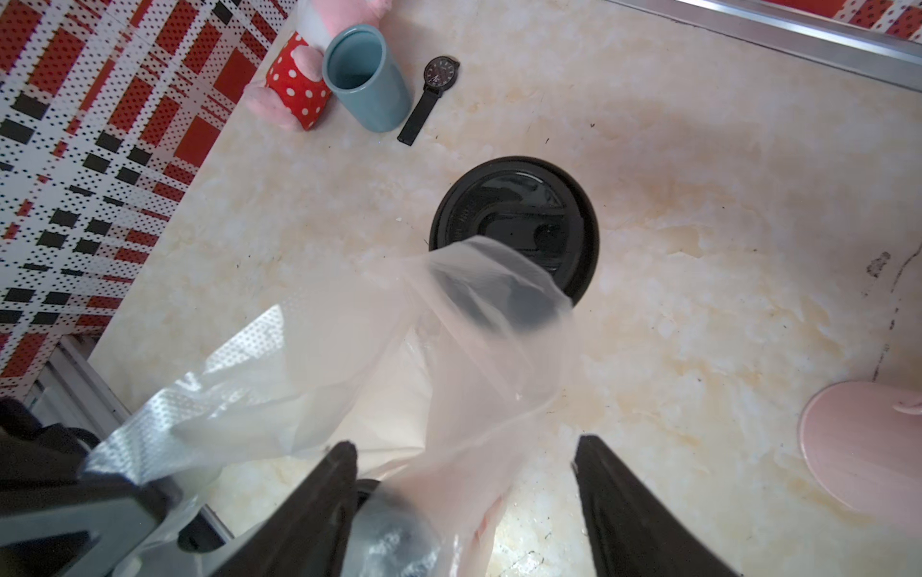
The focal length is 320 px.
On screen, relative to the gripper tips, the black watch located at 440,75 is higher.
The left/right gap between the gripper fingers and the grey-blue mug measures 10.4 cm to the left.
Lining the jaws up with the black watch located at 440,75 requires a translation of 3.3 cm to the left and 12.4 cm up.
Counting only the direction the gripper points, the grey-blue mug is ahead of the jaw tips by 33.7 cm.
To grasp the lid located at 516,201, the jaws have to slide right.
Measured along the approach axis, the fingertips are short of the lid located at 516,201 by 9.8 cm.
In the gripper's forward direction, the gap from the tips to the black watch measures 39.2 cm.
